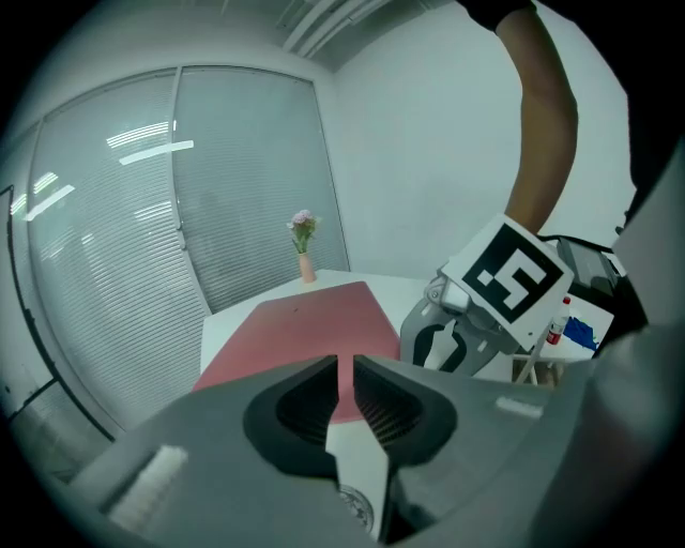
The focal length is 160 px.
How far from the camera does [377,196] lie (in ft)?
3.50

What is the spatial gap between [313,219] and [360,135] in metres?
0.91

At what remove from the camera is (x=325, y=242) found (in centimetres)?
126.4

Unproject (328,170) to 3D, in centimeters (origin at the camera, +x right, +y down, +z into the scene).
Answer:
(-13.1, -86.2, 120.9)

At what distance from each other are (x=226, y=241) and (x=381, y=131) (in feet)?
4.05

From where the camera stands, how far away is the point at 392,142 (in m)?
0.87

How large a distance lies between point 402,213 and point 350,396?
1.06 meters

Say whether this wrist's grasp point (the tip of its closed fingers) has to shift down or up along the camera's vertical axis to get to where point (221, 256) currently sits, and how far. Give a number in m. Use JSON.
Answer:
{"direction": "up", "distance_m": 0.154}

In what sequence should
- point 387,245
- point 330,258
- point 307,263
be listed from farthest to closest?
1. point 330,258
2. point 387,245
3. point 307,263

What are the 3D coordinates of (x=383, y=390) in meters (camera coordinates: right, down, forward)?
(0.021, 0.061, 0.072)

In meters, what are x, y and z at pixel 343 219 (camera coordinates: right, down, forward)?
(-0.006, -0.456, 1.320)

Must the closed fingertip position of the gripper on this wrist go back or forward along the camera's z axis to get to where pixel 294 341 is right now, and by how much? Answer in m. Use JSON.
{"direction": "forward", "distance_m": 0.216}

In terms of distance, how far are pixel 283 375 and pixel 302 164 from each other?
1.35m

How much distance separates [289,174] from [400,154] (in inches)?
30.21

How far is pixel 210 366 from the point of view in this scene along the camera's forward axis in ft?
0.88

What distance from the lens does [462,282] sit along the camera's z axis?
107 millimetres

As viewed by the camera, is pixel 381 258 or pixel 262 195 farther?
pixel 381 258

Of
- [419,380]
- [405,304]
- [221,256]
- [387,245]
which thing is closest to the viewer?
[419,380]

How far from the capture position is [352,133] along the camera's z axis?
100.6cm

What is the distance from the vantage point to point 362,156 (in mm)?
1030

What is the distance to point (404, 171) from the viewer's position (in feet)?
2.94

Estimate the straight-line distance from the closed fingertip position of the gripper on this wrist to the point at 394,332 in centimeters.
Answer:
21.9

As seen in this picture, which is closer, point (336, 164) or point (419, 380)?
point (419, 380)

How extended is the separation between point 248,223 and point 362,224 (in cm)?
80.3

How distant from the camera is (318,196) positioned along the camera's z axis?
1180mm

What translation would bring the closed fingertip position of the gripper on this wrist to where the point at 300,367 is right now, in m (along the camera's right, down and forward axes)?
(-0.032, -0.001, -0.029)

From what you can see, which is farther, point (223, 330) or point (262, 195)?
point (262, 195)
